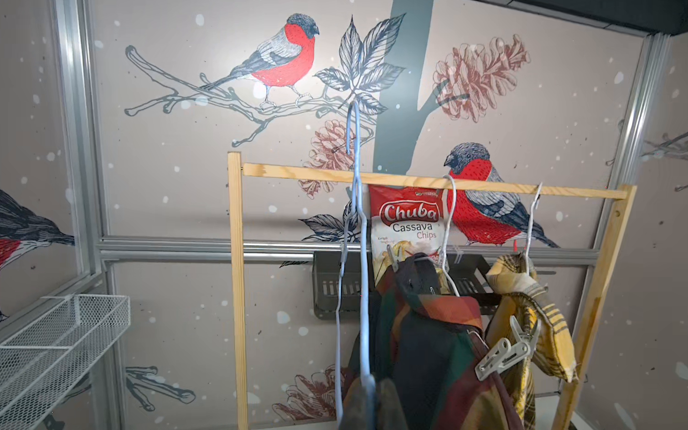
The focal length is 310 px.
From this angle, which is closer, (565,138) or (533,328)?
(533,328)

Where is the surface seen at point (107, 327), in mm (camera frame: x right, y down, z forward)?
(-374, 168, 512)

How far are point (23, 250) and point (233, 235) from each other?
385mm

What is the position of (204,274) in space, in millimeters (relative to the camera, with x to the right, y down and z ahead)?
(-296, 122, 681)

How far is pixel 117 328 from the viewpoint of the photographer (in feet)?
1.71

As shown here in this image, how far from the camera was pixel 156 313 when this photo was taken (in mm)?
682

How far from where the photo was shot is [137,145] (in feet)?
1.99

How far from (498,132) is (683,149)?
1.340 ft

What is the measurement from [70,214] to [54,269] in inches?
3.58

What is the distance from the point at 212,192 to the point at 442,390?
1.780 ft

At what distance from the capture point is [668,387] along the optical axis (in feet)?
2.15

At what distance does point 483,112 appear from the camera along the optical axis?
0.71 meters

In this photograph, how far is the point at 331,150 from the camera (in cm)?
67.9

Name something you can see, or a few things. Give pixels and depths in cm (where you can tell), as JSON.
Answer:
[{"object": "pale wooden clothes rack", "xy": [402, 182], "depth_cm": 37.5}, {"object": "dark maroon-orange-green check shirt", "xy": [430, 349], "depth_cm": 36.8}, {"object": "red Chuba cassava chips bag", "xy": [406, 226], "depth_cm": 65.7}, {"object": "white wire-mesh basket", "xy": [23, 349]}, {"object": "pale blue wire hanger", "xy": [358, 222]}, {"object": "yellow-and-white plaid shirt", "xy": [545, 328]}]

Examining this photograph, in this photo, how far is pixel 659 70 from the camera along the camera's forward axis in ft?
2.32

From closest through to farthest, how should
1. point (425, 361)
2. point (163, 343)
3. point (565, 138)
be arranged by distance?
point (425, 361)
point (163, 343)
point (565, 138)

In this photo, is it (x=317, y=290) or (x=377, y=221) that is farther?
(x=377, y=221)

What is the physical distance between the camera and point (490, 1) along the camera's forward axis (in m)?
0.66
